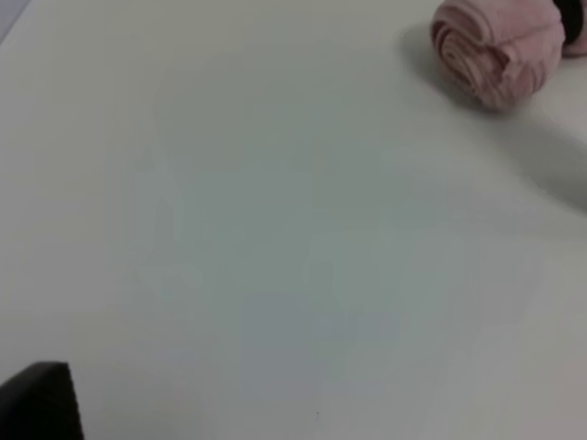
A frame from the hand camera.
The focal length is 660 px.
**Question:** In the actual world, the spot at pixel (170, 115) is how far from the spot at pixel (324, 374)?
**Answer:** roughly 254 mm

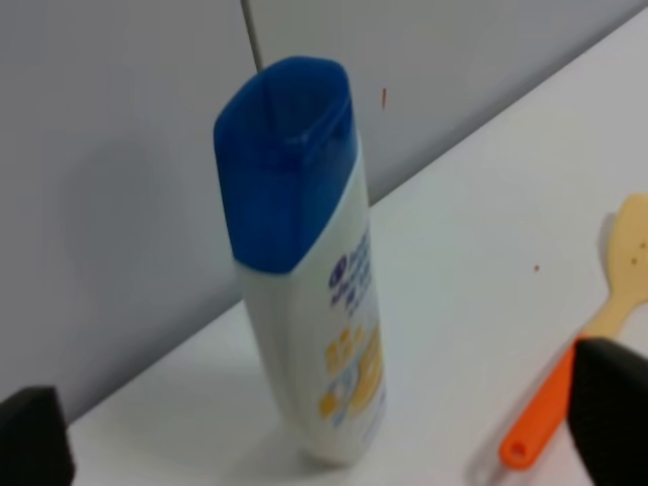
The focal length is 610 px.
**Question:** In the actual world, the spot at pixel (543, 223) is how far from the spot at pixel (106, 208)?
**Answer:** roughly 238 mm

